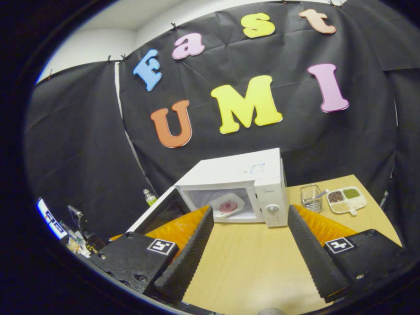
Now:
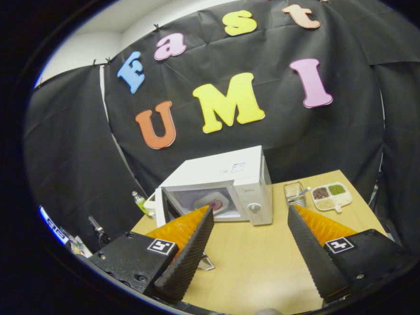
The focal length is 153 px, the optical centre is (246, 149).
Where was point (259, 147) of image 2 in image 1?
[277, 150]
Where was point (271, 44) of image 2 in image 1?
[289, 47]
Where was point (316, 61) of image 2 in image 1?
[333, 66]
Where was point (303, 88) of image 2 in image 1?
[321, 92]
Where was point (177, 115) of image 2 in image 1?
[194, 114]
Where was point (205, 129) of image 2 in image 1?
[222, 130]
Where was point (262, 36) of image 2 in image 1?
[280, 39]
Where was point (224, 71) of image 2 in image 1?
[243, 73]
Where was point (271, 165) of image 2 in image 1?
[287, 168]
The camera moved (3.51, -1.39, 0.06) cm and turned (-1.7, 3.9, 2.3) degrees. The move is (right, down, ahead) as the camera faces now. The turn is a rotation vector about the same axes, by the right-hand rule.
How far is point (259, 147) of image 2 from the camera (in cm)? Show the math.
In image 1: (277, 150)
Lens distortion: small
Corrected for the turn = (277, 150) rotated by (1.7, -3.9, -2.3) degrees = (266, 144)
Parallax in x = 266 − 259 = 7 px, too small to triangulate
Depth by eye ≈ 71.8 cm
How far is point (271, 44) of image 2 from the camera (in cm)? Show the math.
In image 1: (289, 47)
Lens distortion: too large to triangulate
Depth by eye ≈ 66.8 cm
